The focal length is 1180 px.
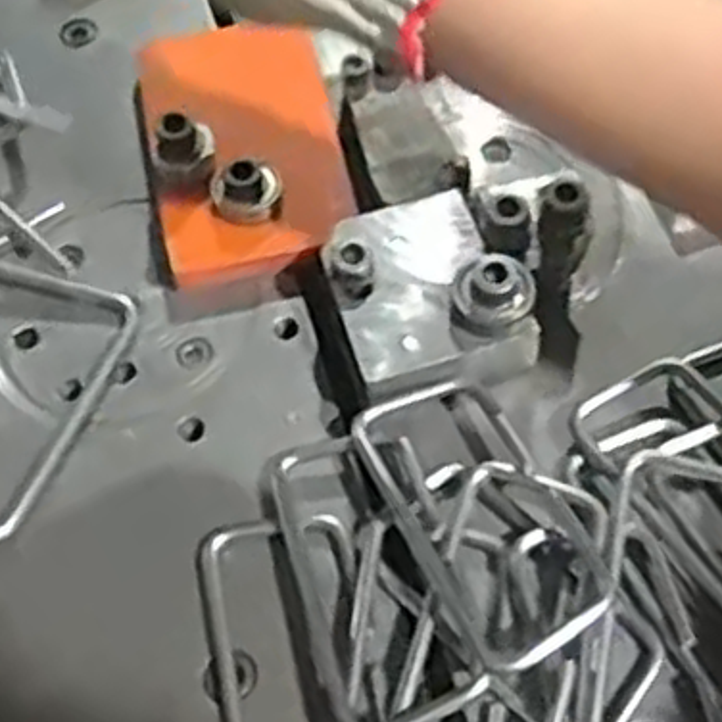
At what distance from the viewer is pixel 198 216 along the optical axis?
464 mm

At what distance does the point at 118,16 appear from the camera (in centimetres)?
53.7

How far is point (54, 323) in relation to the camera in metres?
0.458

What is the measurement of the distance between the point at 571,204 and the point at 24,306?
21.3 cm

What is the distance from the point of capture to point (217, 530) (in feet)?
1.341

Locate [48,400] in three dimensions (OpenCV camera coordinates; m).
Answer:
(-0.114, 0.014, 0.444)

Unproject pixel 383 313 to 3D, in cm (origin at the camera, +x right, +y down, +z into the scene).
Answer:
(0.8, -1.7, 42.0)

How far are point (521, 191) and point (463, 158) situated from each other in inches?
1.05

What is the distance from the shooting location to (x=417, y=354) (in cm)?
41.1

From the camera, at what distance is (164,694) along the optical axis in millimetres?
388

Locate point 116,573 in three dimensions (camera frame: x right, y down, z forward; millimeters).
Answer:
(-83, 72, 411)

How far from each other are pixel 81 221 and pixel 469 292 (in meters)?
0.171

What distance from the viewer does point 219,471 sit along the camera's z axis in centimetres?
42.5

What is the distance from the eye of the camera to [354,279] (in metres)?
0.427

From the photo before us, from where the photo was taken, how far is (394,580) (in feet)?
1.306
